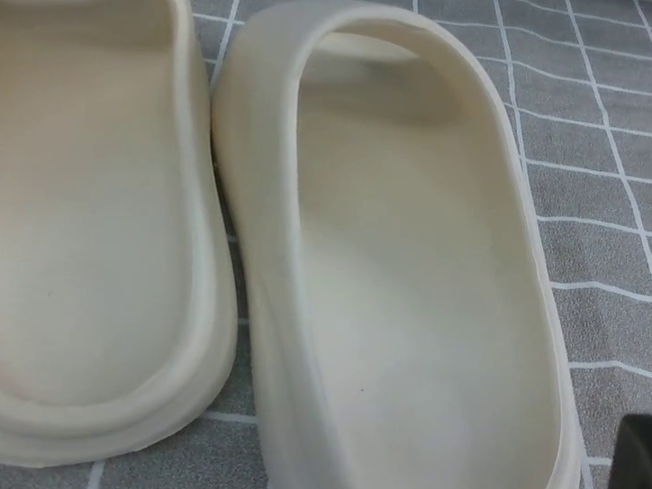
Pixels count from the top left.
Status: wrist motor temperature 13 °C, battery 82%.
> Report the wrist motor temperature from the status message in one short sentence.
The wrist motor temperature is 13 °C.
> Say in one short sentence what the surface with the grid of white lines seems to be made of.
It seems to be made of woven fabric.
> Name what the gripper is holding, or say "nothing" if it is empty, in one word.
Nothing
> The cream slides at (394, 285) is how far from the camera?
The cream slides at (394, 285) sits about 26.9 cm away.
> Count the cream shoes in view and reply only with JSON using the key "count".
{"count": 2}
